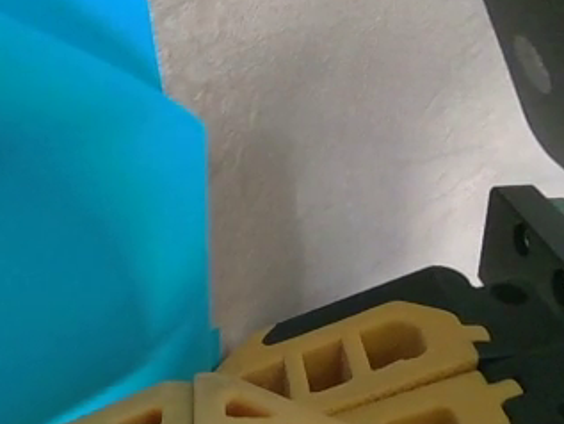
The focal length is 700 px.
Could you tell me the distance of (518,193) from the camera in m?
0.149

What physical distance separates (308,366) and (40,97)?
0.071m

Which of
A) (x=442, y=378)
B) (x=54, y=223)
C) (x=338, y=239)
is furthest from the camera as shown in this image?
(x=338, y=239)

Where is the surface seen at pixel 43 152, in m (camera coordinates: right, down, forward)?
(-0.030, -0.007, 0.083)

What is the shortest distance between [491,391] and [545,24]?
53 mm

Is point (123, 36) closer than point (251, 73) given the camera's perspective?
Yes

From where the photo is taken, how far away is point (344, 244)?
165 mm

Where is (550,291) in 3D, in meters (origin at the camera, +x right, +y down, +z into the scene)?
(0.047, 0.014, 0.133)

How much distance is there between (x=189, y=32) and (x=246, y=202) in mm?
36

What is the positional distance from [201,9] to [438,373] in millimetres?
68

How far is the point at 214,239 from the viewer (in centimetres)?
12.3

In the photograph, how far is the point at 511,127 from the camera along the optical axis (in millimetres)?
240

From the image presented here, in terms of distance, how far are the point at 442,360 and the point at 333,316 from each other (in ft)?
0.077

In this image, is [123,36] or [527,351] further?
[527,351]

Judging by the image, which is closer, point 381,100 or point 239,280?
point 239,280

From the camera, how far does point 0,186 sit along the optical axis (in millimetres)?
79

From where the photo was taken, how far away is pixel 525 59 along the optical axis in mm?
112

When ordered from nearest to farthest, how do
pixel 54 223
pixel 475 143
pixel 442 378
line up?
pixel 54 223
pixel 442 378
pixel 475 143

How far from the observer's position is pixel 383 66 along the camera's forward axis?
16.0cm

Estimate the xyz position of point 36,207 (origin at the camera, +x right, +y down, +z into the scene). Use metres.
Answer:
(-0.031, 0.000, 0.084)

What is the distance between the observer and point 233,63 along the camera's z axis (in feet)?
0.383

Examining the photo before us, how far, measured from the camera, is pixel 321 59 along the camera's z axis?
138 millimetres

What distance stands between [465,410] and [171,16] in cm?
7.2
